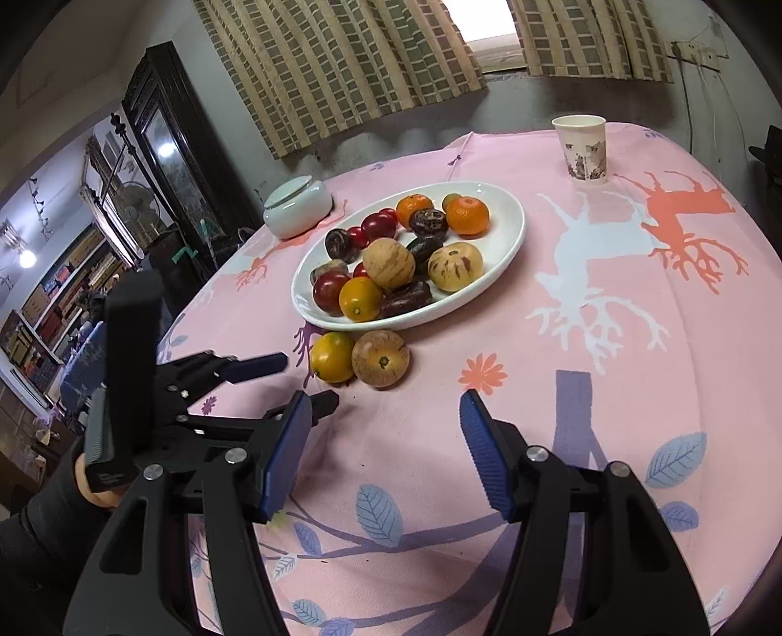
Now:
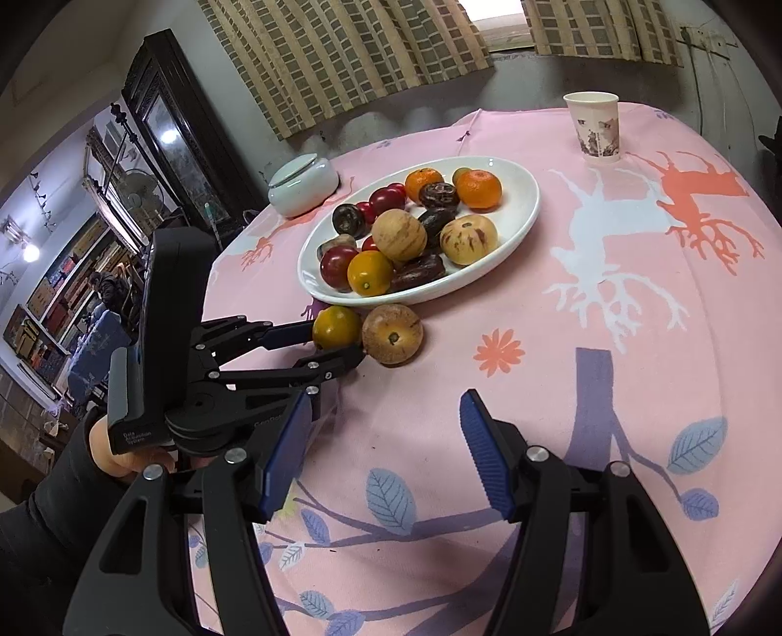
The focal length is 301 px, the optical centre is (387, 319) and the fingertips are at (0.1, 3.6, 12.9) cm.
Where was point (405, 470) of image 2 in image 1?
[392, 486]
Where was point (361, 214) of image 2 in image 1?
[351, 240]
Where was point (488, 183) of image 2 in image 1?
[476, 209]
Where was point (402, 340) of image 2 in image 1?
[392, 363]
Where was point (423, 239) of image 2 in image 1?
[411, 267]
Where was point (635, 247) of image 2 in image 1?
[618, 270]
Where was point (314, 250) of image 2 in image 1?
[307, 273]
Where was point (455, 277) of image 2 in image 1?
[441, 304]
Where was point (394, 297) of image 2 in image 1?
[383, 323]
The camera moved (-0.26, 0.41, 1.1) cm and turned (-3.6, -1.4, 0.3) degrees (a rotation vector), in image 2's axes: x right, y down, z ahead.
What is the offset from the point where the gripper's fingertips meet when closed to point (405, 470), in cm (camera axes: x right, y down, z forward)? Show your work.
Match in image 1: (392, 486)
Lens distortion: too large to triangulate
Depth by eye: about 15.7 cm
Right of the camera: about 1.0 cm
Down from the camera: about 8.7 cm
Offset = (right, down, depth) - fingertips = (1.0, 8.7, 15.7) - (0.1, 3.6, 12.9) = (0.9, 5.1, 2.8) cm
Is that point where the fingertips would close? no
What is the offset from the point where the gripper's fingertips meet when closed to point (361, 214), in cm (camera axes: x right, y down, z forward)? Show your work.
Match in image 1: (351, 240)
Lens distortion: small
Without the rotation = (351, 240) rotated by (3.6, 1.4, -0.3) degrees = (357, 220)
Shift in y = 220 - 214 = 6 px, too small to triangulate
Depth by eye: about 33.0 cm
Right of the camera: about -2.9 cm
Down from the camera: about -12.1 cm
Offset = (right, down, depth) - fingertips = (-2.9, -12.1, 33.0) - (0.1, 3.6, 12.9) = (-3.0, -15.7, 20.1) cm
Is that point where the fingertips would close? no
